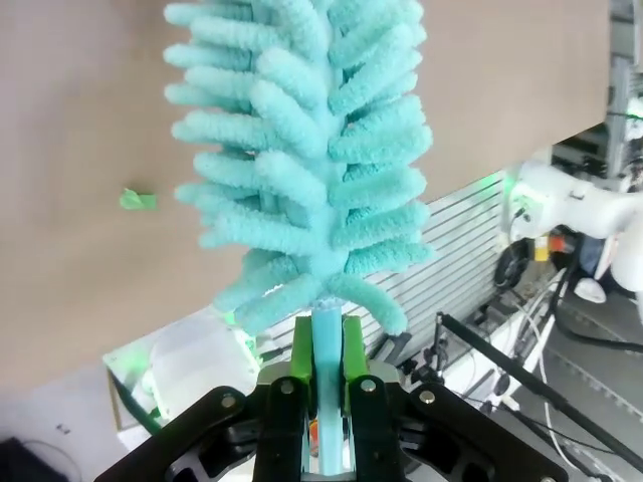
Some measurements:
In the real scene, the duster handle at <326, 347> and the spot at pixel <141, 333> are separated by 24 cm, point to point.
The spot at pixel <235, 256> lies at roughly 31 cm from the camera.
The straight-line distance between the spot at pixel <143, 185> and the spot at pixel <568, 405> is 61 cm.
